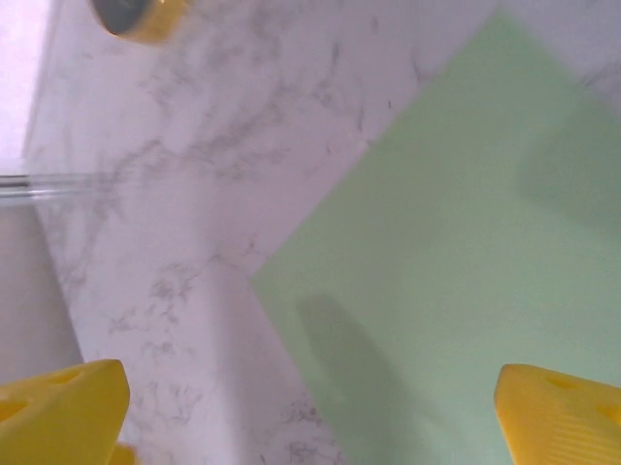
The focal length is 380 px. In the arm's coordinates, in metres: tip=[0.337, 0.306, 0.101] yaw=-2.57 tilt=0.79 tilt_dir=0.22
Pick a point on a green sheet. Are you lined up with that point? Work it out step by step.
Green sheet: at (460, 257)
Where the gripper would land if lowered vertically: (462, 295)
Gap right in the picture ≈ -0.001 m
Gap up in the picture ≈ 0.016 m
Picture right, in the arm's axes = (cos(yaw), sin(yaw)) = (cos(-2.57), sin(-2.57)) = (-0.841, -0.541)
Picture up, in the arm's axes = (-sin(yaw), cos(yaw)) = (0.541, -0.841)
Move = gap right × picture right + gap up × picture up = -0.001 × (-0.841, -0.541) + 0.016 × (0.541, -0.841) = (0.009, -0.013) m
New position = tip + move = (0.337, 0.306) + (0.009, -0.013) = (0.346, 0.293) m
Distance to move = √(0.009² + (-0.013)²) = 0.016 m
Lined up (within 0.02 m)? 0.016 < 0.02, so yes
